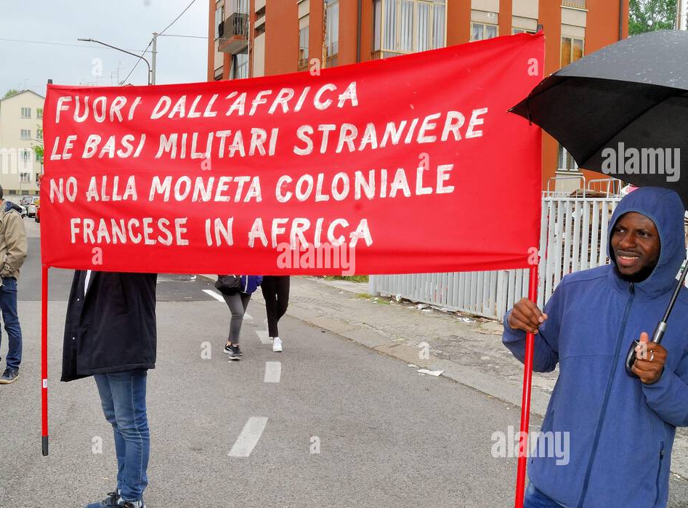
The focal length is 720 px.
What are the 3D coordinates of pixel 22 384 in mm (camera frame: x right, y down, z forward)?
(-3231, 1303, 7072)

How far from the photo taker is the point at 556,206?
10.2 m

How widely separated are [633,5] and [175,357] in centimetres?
4785

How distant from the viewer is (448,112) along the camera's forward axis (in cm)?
307

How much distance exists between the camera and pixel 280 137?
11.1 feet

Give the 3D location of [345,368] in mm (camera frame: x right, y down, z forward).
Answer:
(16, 1332, 8372)

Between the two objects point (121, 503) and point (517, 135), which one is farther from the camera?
point (121, 503)

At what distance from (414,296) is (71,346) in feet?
33.2

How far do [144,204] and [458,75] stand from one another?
1686 mm

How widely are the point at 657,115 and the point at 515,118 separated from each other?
509 mm

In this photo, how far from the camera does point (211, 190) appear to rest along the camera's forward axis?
3.53 m

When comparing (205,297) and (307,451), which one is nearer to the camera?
(307,451)

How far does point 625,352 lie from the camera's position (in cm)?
240

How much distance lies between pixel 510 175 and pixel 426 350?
6.59 metres

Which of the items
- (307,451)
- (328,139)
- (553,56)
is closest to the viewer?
(328,139)

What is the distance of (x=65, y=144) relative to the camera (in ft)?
12.7

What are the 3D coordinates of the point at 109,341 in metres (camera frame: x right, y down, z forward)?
(-1.21, 0.45, 3.66)

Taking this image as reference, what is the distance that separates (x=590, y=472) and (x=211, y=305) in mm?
11781

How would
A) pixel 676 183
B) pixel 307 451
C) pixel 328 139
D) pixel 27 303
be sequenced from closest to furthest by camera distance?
pixel 676 183 → pixel 328 139 → pixel 307 451 → pixel 27 303

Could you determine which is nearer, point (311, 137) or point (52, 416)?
point (311, 137)

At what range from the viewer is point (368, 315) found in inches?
486

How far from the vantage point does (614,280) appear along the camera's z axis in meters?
2.49

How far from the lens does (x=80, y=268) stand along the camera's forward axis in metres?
3.78
